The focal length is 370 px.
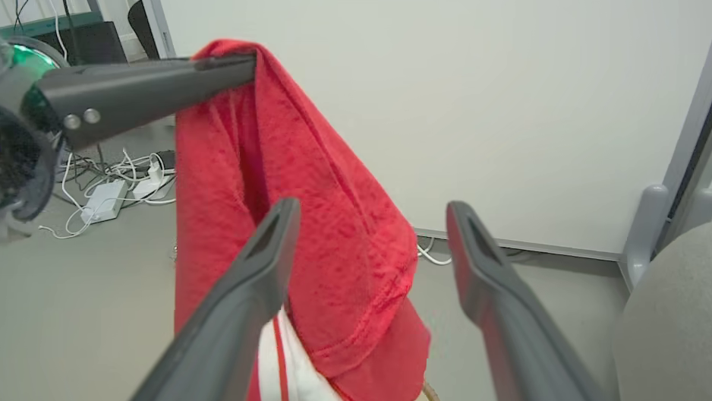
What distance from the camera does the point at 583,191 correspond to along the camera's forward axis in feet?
2.17

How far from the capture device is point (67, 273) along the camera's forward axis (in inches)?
36.83

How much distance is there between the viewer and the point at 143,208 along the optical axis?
1.17m

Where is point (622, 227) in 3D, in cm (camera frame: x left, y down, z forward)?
(-50.7, 5.2, 67.4)

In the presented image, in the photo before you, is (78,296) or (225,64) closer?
(225,64)

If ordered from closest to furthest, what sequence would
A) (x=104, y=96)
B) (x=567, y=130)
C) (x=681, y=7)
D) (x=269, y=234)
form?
(x=269, y=234)
(x=104, y=96)
(x=681, y=7)
(x=567, y=130)

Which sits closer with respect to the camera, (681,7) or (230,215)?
(230,215)

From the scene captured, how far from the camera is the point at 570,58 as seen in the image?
1.818 ft

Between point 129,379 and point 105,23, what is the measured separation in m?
1.81

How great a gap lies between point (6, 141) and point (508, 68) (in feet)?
2.07

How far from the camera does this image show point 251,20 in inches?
27.46

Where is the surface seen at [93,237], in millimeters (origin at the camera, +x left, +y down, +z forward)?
(737, 103, 1062)

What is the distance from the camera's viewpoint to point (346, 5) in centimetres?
62.6

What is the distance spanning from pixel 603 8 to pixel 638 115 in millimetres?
182

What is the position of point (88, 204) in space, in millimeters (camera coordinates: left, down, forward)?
(831, 13, 1172)

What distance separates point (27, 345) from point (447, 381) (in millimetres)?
824

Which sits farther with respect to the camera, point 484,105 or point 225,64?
point 484,105

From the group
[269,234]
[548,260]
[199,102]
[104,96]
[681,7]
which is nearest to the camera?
[269,234]

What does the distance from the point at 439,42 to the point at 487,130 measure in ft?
0.58

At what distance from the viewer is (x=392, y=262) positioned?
19.0 centimetres

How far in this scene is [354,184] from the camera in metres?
0.17

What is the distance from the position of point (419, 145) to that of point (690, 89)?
44.0 centimetres

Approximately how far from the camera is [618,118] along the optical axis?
576 millimetres
